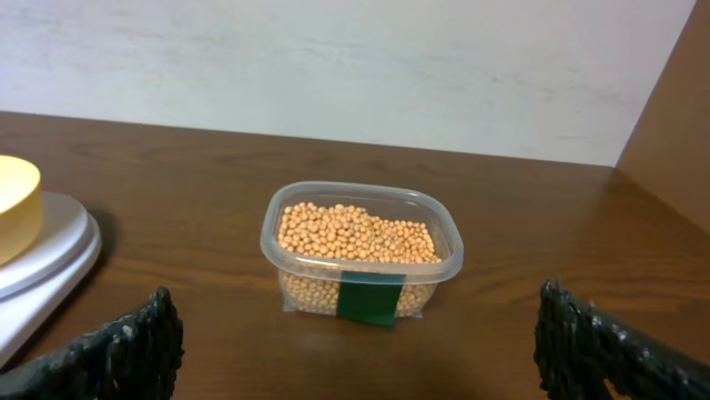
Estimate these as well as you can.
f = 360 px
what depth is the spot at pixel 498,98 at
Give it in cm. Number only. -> 59.8
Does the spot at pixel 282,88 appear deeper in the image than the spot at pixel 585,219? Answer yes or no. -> Yes
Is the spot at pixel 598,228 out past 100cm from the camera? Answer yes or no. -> No
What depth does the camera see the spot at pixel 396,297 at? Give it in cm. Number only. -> 26.9
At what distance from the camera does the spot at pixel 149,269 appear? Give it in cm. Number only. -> 32.2
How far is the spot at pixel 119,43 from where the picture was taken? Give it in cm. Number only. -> 52.5
